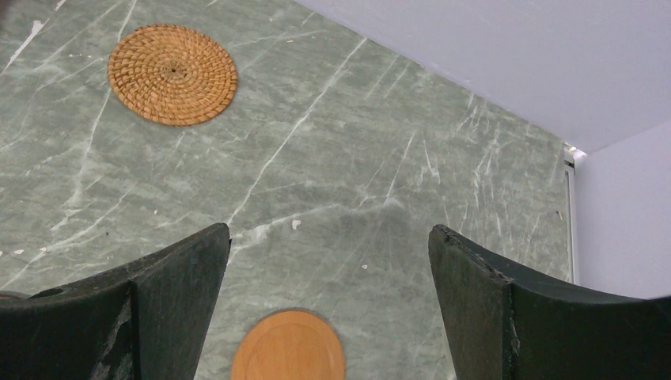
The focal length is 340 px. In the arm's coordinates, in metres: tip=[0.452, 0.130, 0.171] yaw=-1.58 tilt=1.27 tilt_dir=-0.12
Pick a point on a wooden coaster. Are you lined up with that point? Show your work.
Wooden coaster: at (290, 350)
Going straight down, the gripper lands at: (272, 277)
Gap right in the image ≈ 0.018 m
Gap up in the image ≈ -0.057 m
Image right, in the arm's axes = (cos(yaw), sin(yaw)) = (cos(-1.58), sin(-1.58)) = (-0.009, -1.000)
Image up, in the arm's axes = (-sin(yaw), cos(yaw)) = (1.000, -0.009)
Move = gap right × image right + gap up × image up = 0.018 × (-0.009, -1.000) + (-0.057) × (1.000, -0.009) = (-0.057, -0.017) m
New position = tip + move = (0.452, 0.130) + (-0.057, -0.017) = (0.395, 0.113) m
Distance to move = √((-0.057)² + (-0.017)²) = 0.059 m
Lined up (within 0.02 m)? 0.059 ≥ 0.02, so no
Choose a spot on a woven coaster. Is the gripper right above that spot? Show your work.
Woven coaster: at (171, 69)
Going straight down, the gripper lands at: (272, 277)
Gap right in the image ≈ -0.109 m
Gap up in the image ≈ 0.180 m
Image right, in the arm's axes = (cos(yaw), sin(yaw)) = (cos(-1.58), sin(-1.58)) = (-0.009, -1.000)
Image up, in the arm's axes = (-sin(yaw), cos(yaw)) = (1.000, -0.009)
Move = gap right × image right + gap up × image up = -0.109 × (-0.009, -1.000) + 0.180 × (1.000, -0.009) = (0.181, 0.107) m
New position = tip + move = (0.452, 0.130) + (0.181, 0.107) = (0.633, 0.237) m
Distance to move = √(0.181² + 0.107²) = 0.210 m
Lined up (within 0.02 m)? 0.210 ≥ 0.02, so no
